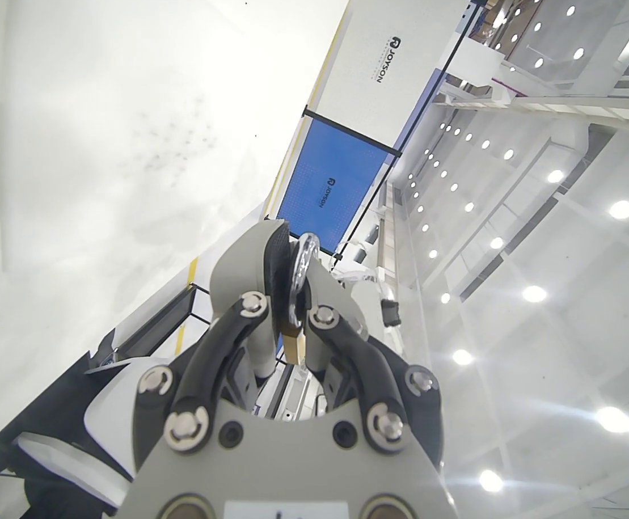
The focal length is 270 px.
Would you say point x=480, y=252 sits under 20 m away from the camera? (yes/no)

yes

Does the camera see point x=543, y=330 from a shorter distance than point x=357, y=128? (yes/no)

no

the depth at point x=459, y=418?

7.75 m.

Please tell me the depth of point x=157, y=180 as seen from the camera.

It's 0.24 m away.

